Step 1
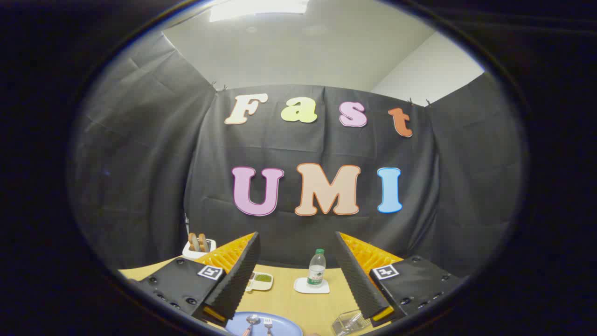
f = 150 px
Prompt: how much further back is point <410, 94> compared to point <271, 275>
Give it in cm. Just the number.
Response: 45.3

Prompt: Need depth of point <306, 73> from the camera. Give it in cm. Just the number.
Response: 163.7

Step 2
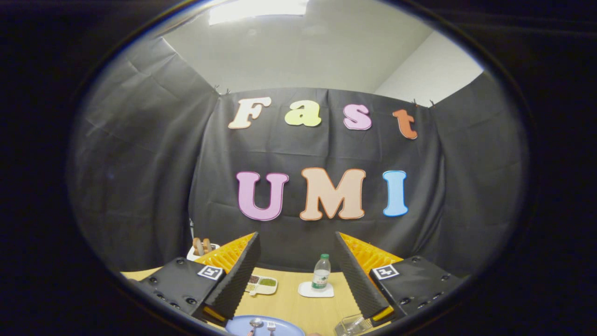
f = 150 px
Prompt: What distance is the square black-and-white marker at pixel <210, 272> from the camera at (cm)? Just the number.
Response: 5.6

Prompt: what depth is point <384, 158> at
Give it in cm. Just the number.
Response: 81.6

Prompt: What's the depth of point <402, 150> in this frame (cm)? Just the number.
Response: 81.1

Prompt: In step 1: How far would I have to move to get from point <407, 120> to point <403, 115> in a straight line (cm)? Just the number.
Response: 5.8

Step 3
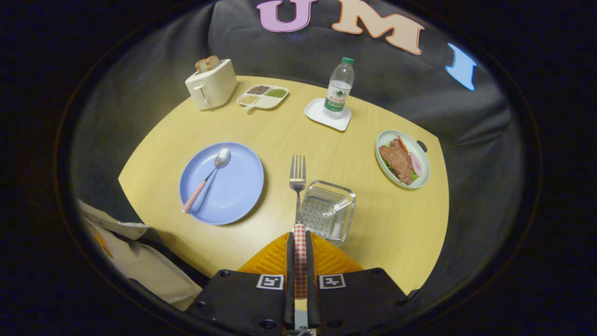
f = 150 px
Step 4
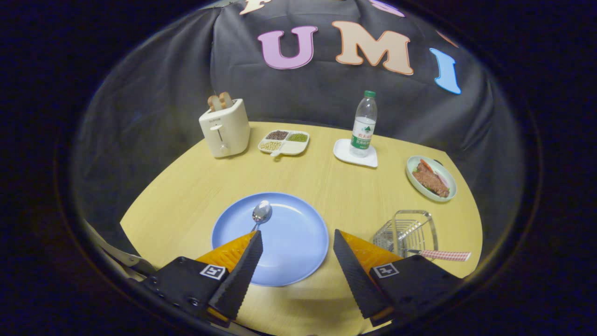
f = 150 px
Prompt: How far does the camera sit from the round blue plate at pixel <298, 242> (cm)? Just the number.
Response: 24.4

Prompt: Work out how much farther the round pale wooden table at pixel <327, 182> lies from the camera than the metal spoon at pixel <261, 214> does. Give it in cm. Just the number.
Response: 8.4

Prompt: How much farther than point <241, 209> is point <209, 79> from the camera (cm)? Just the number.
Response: 31.9

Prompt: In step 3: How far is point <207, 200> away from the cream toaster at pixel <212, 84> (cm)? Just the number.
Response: 40.2

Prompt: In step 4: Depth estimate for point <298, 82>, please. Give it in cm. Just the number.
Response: 56.6

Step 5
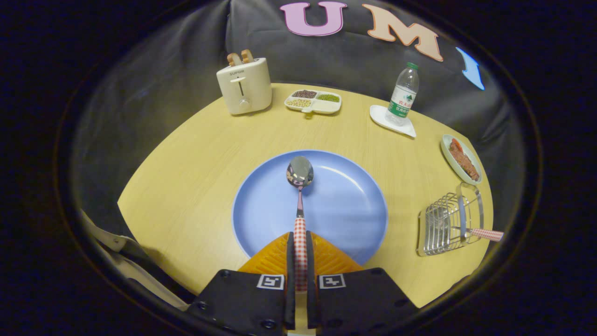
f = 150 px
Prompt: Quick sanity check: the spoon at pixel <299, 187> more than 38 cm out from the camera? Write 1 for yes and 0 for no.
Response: 0

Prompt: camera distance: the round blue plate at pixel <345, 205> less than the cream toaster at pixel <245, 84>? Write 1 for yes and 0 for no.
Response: 1

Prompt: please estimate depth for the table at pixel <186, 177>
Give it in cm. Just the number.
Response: 26.4

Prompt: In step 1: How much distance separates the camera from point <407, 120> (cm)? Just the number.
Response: 88.3

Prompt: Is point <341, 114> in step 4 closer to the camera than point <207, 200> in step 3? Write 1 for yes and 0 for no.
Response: 0

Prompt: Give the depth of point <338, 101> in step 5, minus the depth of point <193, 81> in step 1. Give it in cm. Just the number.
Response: -41.4

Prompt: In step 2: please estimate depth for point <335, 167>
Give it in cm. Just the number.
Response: 82.6

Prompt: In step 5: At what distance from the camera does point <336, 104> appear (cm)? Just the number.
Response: 38.2

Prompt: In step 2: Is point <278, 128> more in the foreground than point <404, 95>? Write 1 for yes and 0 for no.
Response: 1

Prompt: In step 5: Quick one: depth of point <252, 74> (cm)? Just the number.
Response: 27.9

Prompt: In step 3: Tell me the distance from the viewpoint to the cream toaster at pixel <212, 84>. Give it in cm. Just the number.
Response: 33.8

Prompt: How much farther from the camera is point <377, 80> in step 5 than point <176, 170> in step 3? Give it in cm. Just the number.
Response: 12.3

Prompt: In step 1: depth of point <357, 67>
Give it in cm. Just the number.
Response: 141.0

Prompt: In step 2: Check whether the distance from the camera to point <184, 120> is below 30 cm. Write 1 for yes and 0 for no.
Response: 0

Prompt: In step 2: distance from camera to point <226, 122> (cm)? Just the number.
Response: 97.4

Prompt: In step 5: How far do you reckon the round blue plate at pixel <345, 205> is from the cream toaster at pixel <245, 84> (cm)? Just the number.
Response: 37.9

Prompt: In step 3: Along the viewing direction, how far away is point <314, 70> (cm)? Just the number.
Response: 51.3

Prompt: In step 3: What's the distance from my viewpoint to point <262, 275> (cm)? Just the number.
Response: 6.5

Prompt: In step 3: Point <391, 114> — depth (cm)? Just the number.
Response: 48.7

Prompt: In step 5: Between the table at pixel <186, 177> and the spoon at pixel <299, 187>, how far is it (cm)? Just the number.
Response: 25.5

